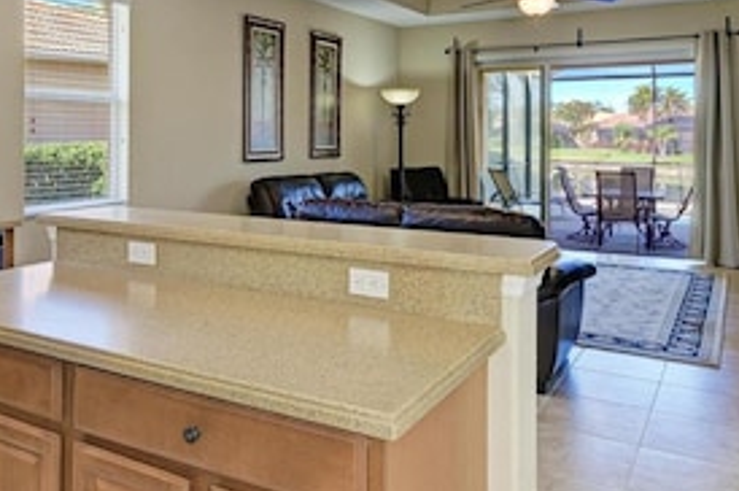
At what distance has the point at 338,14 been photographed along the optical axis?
305 inches

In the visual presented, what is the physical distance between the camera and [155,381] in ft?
5.15

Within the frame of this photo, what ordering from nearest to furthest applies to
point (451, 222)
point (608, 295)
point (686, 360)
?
point (451, 222) → point (686, 360) → point (608, 295)

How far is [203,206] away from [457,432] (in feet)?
15.1

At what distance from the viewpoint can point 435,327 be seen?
1.85 meters

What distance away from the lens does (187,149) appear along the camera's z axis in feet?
18.8

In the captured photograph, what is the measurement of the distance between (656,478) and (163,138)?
390 cm

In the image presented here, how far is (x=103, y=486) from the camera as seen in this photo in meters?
1.67

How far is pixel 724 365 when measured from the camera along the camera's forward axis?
15.6ft

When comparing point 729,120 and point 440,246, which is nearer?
point 440,246

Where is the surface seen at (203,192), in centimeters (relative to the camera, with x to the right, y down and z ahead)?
(-140, -46, 596)

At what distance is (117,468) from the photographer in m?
1.65

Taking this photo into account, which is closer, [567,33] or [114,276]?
[114,276]

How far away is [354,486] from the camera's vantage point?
139 centimetres

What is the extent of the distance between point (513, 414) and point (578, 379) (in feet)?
8.91

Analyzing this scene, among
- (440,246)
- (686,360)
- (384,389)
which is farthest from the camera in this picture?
(686,360)

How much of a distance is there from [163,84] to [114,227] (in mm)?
3266

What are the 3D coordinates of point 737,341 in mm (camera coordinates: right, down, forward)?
(2386, 572, 5282)

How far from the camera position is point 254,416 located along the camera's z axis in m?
1.48

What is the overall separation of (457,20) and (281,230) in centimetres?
689

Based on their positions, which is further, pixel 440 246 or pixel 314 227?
pixel 314 227

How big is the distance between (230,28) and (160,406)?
199 inches

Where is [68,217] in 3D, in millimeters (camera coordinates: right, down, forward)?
(-1089, -108, 2543)
